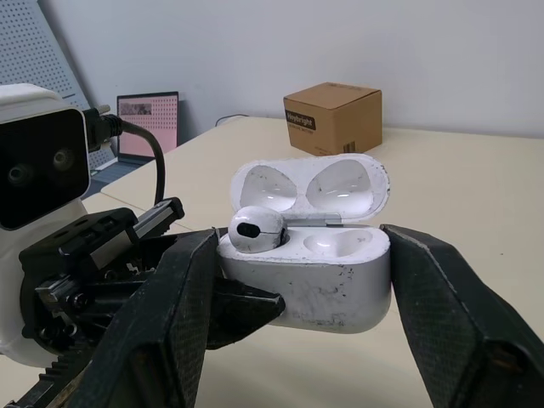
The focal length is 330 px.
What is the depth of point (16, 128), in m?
0.111
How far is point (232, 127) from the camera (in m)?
0.804
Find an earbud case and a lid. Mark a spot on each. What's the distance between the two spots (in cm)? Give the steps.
Earbud case: at (329, 271), depth ~ 8.8 cm
Lid: at (342, 189), depth ~ 11.2 cm
Difference across the image ~ 2.4 cm
Depth difference = 11.2 - 8.8 = 2.4 cm
Distance = sqrt(difference across the image**2 + depth difference**2) = sqrt(2.4**2 + 2.4**2) = 3.4 cm
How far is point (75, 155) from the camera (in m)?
0.131
